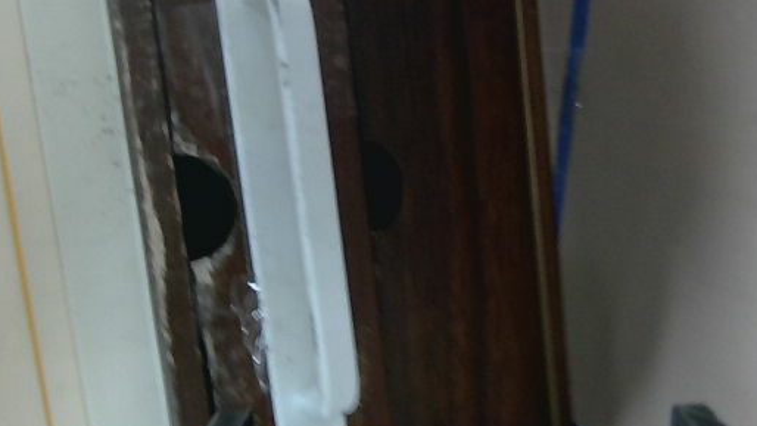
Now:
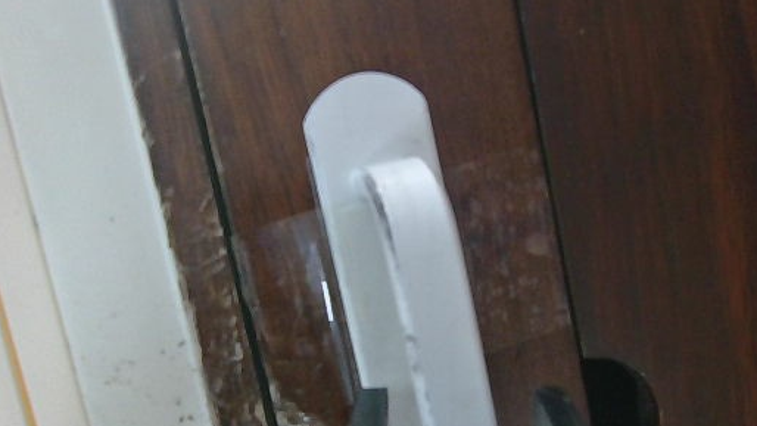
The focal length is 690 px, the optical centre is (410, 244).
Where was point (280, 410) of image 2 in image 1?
[177, 131]
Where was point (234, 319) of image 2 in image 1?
[153, 62]
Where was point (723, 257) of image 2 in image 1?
[441, 95]
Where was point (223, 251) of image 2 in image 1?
[149, 15]
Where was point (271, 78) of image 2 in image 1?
out of view
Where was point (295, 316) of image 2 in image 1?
[192, 70]
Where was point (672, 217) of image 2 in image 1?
[414, 65]
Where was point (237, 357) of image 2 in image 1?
[153, 88]
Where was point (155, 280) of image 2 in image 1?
[96, 28]
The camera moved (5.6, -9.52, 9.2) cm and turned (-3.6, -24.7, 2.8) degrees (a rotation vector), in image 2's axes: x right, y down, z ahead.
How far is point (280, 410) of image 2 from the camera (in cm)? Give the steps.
Same point in image 1: (177, 131)
Lens distortion: small
Corrected for the turn = (177, 131) rotated by (3.6, 24.7, -2.8) degrees = (476, 96)
Disparity in y = 96 - 410 = -314 px
Pixels from centre = 96 - 244 = -148 px
Depth = (focal length * move down - pixels from centre * move ahead) / disparity = (690 * (-9.52) - (-148) * 9.2) / (-314) = (-6568.8 - (-1361.6)) / (-314) = -5207.2 / (-314) = 16.6 cm
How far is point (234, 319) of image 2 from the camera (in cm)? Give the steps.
Same point in image 1: (153, 62)
Lens distortion: small
Corrected for the turn = (153, 62) rotated by (3.6, 24.7, -2.8) degrees = (451, 33)
Disparity in y = 33 - 319 = -286 px
Pixels from centre = 33 - 244 = -211 px
Depth = (focal length * move down - pixels from centre * move ahead) / disparity = (690 * (-9.52) - (-211) * 9.2) / (-286) = (-6568.8 - (-1941.2)) / (-286) = -4627.6 / (-286) = 16.2 cm
